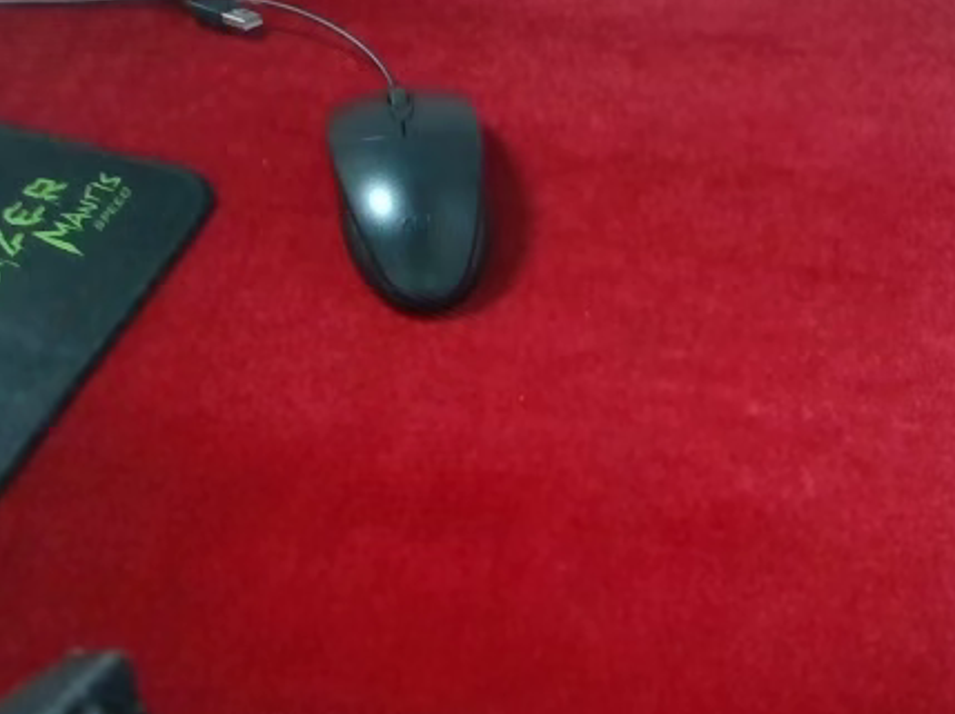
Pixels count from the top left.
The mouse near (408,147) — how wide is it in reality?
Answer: 0.048 m
